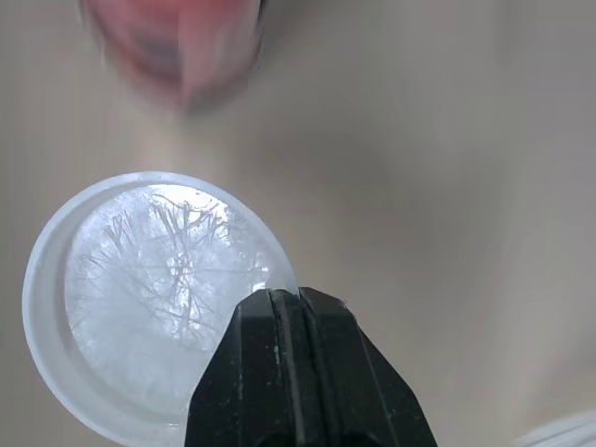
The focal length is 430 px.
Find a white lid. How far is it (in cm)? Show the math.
Position in the image: (143, 267)
Edge pixels: (64, 405), (220, 190)
Size in pixels = √((220 − 64)² + (405 − 190)²) = 266 px
True size ≈ 6.7 cm
Depth = focal length × true size / size in pixels = 430 × 6.7 / 266 = 10.8 cm
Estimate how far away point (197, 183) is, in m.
0.10
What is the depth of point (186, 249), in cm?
11.0
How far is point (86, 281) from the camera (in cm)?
11.0
